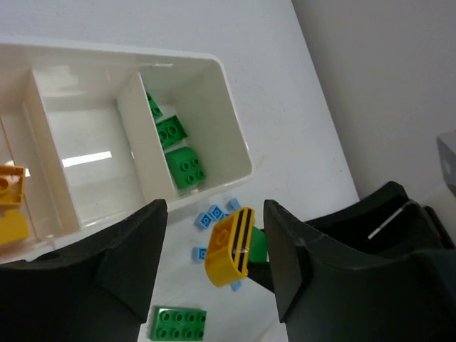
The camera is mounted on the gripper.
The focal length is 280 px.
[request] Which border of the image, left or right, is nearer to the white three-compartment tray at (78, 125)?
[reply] left
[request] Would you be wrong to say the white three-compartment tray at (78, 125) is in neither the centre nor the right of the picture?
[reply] no
